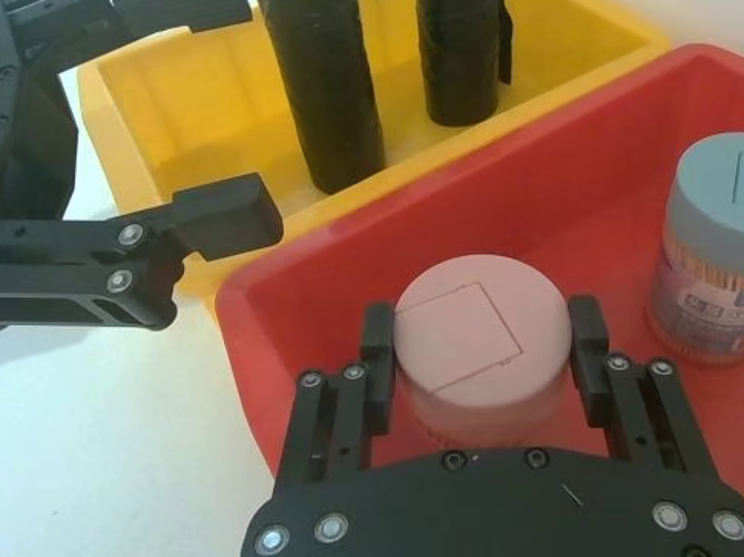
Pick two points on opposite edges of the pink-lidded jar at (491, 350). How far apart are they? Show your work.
True span ≈ 4.5 cm
Edges: (396, 350), (569, 350)
Apparent span = 569 - 396 = 173 px
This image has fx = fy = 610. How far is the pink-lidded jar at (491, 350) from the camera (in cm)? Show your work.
Depth = focal length × true span / apparent span = 610 × 4.5 / 173 = 15.9 cm
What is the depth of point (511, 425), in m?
0.15
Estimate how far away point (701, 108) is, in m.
0.28
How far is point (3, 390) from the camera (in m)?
0.25
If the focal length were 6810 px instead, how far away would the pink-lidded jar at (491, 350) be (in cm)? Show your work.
Depth = focal length × true span / apparent span = 6810 × 4.5 / 173 = 177.1 cm
